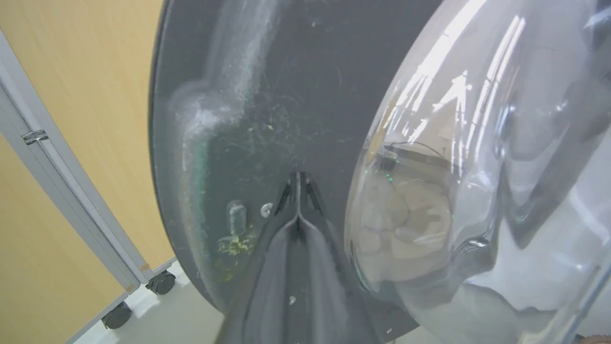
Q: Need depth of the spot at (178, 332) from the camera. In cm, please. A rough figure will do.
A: 57
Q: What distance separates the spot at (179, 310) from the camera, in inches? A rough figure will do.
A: 25
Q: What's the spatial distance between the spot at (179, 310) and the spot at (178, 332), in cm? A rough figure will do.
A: 6
